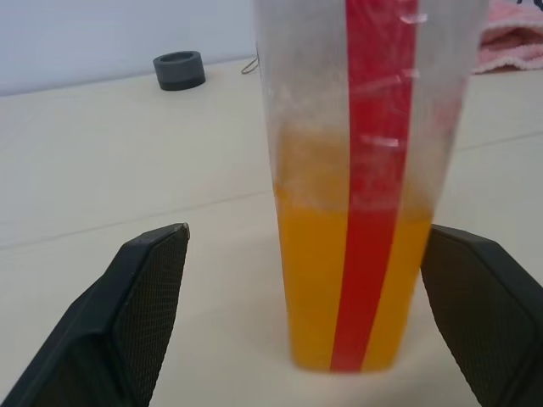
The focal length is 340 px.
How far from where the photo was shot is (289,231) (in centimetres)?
8.8

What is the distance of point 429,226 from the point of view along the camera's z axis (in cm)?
8.5

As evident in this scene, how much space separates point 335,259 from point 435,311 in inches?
1.14

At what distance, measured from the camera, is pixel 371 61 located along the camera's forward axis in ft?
0.209

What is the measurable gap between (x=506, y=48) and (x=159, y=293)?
48.6 cm

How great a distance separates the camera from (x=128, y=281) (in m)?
0.064

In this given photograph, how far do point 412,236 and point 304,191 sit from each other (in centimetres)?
3.0

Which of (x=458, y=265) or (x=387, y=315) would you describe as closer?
(x=458, y=265)

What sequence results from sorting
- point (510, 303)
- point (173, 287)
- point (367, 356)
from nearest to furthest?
point (510, 303), point (173, 287), point (367, 356)

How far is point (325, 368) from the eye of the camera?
0.399ft

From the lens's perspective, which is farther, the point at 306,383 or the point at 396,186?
the point at 306,383

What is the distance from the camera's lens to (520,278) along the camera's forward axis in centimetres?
6.5

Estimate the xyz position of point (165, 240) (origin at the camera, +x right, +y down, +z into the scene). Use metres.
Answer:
(-0.026, 0.008, 0.082)

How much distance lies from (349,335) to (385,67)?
0.263 ft

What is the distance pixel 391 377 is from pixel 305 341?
33 mm

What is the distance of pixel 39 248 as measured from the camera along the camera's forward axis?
0.659 feet

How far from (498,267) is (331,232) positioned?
0.036 metres

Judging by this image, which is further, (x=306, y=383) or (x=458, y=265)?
(x=306, y=383)

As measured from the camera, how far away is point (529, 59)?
0.381 m

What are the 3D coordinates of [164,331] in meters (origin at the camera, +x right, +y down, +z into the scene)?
(-0.025, 0.030, 0.078)

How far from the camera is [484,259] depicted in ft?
0.230

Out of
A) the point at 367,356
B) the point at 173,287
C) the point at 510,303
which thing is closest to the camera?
the point at 510,303

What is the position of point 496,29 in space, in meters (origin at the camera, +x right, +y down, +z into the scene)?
(0.260, -0.206, 0.383)
